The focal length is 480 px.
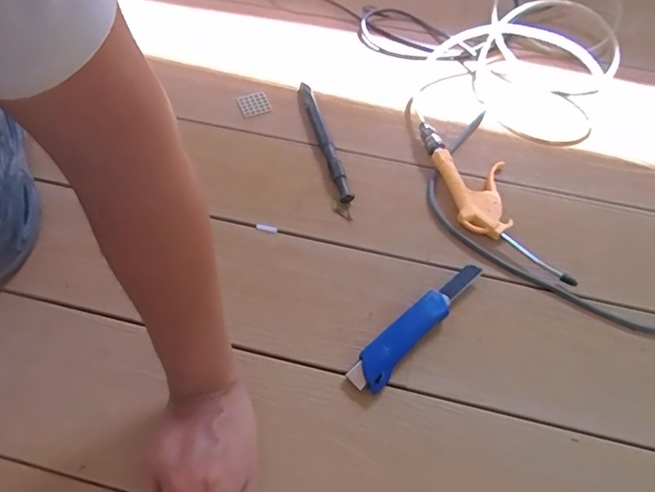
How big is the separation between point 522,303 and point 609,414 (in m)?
0.14

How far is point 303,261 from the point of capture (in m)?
0.56

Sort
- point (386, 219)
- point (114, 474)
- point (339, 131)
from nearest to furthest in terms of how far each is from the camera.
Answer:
point (114, 474) < point (386, 219) < point (339, 131)

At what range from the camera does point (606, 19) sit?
30.73 inches

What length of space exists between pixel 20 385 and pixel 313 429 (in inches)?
11.75

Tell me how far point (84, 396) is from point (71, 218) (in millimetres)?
217

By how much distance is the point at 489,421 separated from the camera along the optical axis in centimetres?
46.7

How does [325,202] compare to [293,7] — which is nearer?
[325,202]

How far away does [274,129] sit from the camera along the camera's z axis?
67.5 centimetres

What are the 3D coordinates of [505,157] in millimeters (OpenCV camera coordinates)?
(245, -121, 655)

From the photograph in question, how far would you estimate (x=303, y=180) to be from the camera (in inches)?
24.83

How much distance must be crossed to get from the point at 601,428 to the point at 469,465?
137 mm

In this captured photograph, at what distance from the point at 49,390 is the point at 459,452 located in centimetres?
40.6

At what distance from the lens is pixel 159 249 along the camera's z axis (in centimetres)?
30.6

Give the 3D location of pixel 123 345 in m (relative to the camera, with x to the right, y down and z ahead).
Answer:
(-0.211, 0.103, 0.493)

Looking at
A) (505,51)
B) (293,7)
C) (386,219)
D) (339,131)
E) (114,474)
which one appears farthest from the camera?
(293,7)

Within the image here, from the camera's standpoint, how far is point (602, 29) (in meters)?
0.77

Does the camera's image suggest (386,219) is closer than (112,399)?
No

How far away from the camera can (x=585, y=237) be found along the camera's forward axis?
576 mm

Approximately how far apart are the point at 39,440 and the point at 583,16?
948 millimetres

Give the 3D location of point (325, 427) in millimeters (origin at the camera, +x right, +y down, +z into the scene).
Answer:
(-2, 174, 458)

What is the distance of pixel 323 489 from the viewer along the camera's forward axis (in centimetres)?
43.0

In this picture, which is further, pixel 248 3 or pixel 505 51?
pixel 248 3
